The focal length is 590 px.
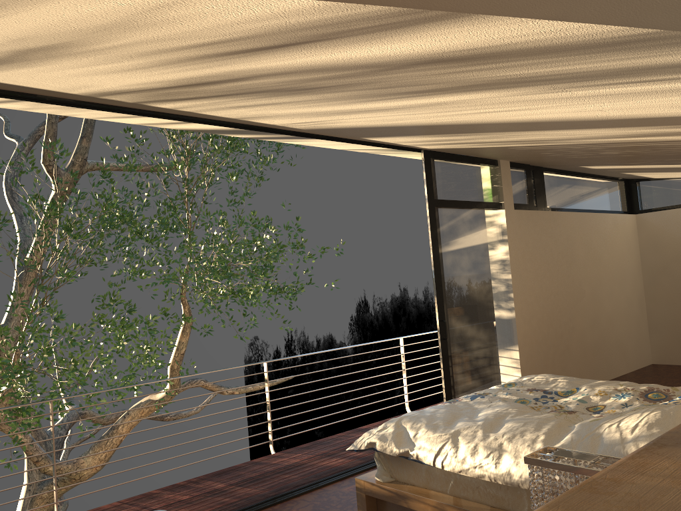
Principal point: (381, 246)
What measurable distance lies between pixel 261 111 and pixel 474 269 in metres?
2.73

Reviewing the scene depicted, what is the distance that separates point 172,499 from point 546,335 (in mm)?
3828

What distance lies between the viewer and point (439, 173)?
5.23 meters

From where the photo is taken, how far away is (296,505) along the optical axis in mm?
3732

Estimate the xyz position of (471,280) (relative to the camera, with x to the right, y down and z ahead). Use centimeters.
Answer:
(82, 31, 537)

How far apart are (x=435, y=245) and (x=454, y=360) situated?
3.31 feet

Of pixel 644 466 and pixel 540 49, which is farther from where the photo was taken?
pixel 540 49

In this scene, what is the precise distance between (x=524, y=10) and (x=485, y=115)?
1.68 metres

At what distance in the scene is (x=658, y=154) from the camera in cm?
500

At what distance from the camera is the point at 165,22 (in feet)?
6.04

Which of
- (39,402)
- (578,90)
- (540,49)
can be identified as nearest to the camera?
(540,49)

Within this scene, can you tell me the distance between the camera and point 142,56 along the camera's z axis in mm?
2253

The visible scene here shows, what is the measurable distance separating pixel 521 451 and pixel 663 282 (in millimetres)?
5779

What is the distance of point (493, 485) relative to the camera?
2756 mm

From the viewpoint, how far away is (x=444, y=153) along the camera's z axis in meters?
5.29

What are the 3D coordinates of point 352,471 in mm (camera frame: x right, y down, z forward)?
(-217, 1642, 4297)

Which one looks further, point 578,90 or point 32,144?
point 32,144

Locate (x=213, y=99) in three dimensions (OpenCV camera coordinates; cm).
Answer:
(-88, -77, 308)

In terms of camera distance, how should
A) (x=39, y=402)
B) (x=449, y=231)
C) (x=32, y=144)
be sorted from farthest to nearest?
(x=32, y=144) > (x=449, y=231) > (x=39, y=402)

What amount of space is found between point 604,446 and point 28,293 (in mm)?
11399

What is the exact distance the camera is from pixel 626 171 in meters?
6.76

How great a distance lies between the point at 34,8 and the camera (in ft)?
5.72
